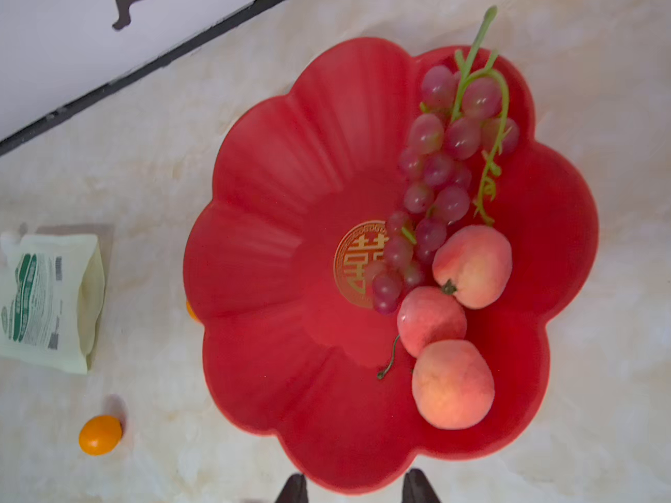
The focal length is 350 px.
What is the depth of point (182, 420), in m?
0.305
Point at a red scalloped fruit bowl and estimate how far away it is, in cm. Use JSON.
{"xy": [297, 348], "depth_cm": 25.8}
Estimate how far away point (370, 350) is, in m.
0.246
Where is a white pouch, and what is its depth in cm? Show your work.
Location: (42, 309)
Edges: (30, 363), (58, 235)
Apparent size = sqrt((58 - 30)^2 + (363 - 235)^2) = 131 px
Actual size ≈ 13.7 cm
Depth = focal length * actual size / apparent size = 350 * 13.7 / 131 = 36.6 cm
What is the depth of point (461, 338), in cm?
20.0
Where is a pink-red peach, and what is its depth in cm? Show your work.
Location: (431, 317)
Edges: (398, 329), (460, 304)
Apparent size = sqrt((460 - 398)^2 + (329 - 304)^2) = 67 px
Actual size ≈ 3.8 cm
Depth = focal length * actual size / apparent size = 350 * 3.8 / 67 = 19.9 cm
